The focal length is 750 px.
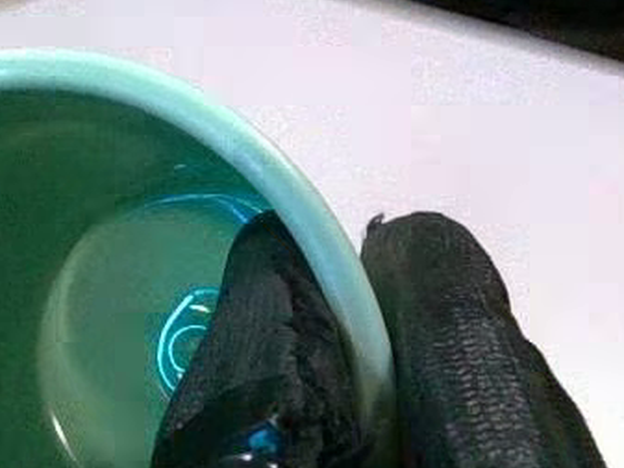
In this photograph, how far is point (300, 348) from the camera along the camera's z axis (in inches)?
2.52

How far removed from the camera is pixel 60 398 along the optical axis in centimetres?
13.5

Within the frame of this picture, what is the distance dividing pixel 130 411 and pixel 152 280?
0.024m

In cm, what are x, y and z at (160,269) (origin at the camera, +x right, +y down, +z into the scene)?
(-2.6, 0.6, 13.1)

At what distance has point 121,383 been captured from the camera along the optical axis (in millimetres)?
135

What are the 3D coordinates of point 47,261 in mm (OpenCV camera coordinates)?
(-46, 5, 131)

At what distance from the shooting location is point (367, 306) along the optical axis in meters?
0.071

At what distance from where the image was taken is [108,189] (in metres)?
0.125

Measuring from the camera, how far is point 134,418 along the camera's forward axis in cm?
13.4

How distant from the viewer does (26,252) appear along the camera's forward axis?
4.96 inches

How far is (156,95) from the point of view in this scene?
0.235 ft

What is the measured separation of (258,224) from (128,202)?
5.8 cm

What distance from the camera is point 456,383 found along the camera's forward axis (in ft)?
0.208

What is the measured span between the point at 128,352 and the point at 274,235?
0.070m

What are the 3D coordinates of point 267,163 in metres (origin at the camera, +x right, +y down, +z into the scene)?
(-0.004, -0.007, 0.071)
